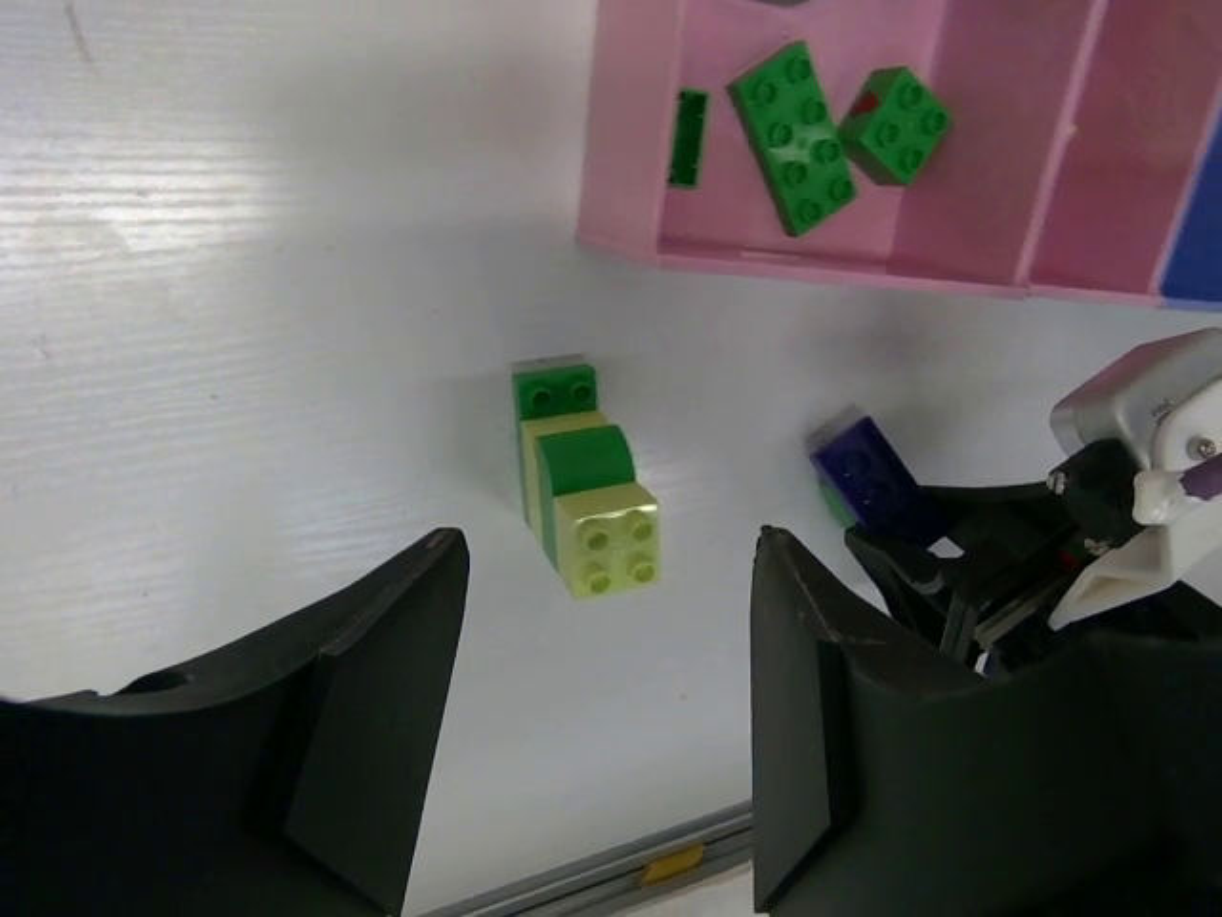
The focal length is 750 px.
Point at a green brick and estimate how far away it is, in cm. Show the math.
Location: (778, 96)
Opposite edges: (764, 61), (828, 217)
Size in pixels = sqrt((828 - 764)^2 + (217 - 61)^2) = 169 px
Physical size ≈ 6.3 cm
Depth = focal length * physical size / size in pixels = 750 * 6.3 / 169 = 28.0 cm
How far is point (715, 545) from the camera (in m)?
0.35
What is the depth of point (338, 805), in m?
0.09
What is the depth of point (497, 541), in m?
0.31
